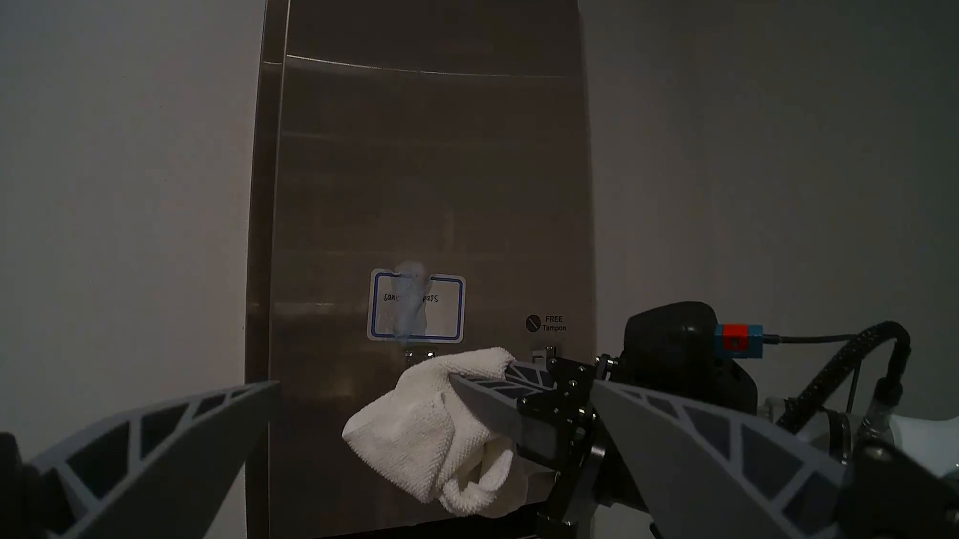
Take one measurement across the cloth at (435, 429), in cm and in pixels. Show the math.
Actual span: about 9.7 cm
Endpoints: (420, 362), (456, 516)
Span in pixels = sqrt((456 - 420)^2 + (516 - 362)^2) = 158 px
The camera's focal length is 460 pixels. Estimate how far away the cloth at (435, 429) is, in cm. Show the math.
Distance from the camera = focal length * actual span / span in pixels = 460 * 9.7 / 158 = 28.2 cm
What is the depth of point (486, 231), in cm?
42.9
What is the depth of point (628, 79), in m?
0.58
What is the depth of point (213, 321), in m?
0.40
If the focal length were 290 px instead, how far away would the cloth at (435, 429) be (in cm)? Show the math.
Distance from the camera = focal length * actual span / span in pixels = 290 * 9.7 / 158 = 17.8 cm
